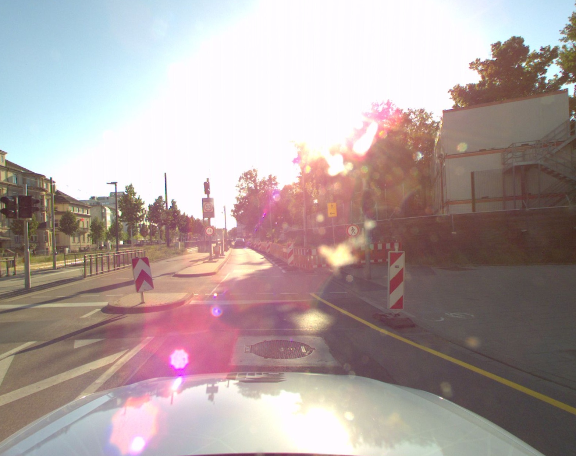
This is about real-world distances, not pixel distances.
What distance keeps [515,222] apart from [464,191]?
774 cm

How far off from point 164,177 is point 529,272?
38.6 m

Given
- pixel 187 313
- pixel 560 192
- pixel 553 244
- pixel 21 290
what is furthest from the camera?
pixel 560 192

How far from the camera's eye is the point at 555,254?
14.2 m

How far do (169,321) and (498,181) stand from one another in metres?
21.9

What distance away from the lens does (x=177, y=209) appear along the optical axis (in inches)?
1783

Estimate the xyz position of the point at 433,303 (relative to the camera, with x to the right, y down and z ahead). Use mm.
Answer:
(3110, 1633, 8151)

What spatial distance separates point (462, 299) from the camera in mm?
8476

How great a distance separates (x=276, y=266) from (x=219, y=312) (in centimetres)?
1216

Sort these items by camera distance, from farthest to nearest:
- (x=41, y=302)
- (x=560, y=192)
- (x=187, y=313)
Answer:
(x=560, y=192) → (x=41, y=302) → (x=187, y=313)

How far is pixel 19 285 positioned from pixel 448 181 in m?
23.1

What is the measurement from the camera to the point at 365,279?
12562 mm

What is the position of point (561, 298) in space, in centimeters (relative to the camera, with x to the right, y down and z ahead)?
(561, 146, 806)

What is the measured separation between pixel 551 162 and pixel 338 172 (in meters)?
16.9

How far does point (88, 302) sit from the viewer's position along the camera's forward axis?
8.54m

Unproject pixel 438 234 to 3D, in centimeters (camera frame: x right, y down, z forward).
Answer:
(655, 30, 1667)

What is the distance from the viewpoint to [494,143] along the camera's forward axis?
22.5 m

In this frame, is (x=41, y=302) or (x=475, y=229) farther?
(x=475, y=229)

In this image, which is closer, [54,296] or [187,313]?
[187,313]

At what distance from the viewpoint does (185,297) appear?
336 inches

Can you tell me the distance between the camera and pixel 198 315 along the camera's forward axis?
22.9 feet

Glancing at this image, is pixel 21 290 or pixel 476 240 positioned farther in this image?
pixel 476 240

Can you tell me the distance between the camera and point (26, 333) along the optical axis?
5.55 metres
